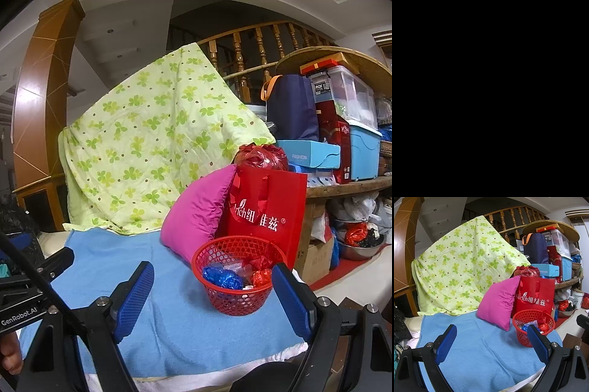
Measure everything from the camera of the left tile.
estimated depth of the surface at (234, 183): 0.619 m
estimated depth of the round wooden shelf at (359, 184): 0.701 m
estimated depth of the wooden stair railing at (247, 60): 1.614 m
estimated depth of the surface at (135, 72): 1.163 m
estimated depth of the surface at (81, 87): 3.007 m
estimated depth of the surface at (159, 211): 1.172 m
